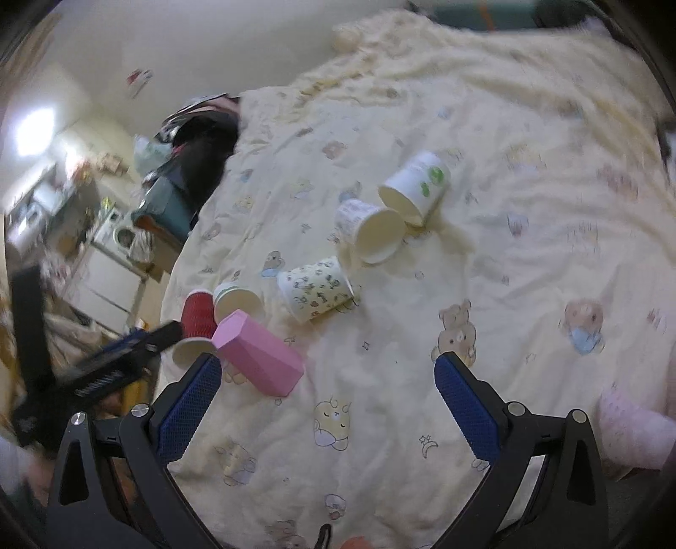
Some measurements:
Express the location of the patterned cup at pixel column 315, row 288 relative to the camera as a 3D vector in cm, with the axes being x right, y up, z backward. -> -1.2, -0.8, -28.0
